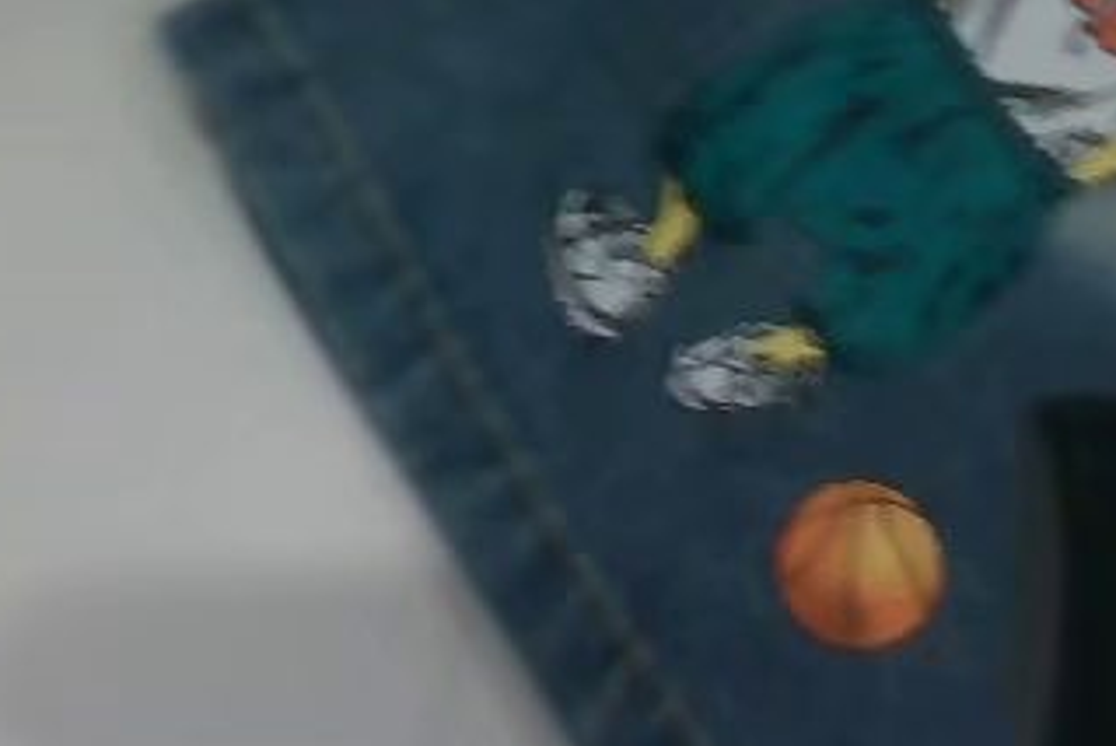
Can the hand, opened 10 mm, get around the orange ball?
no
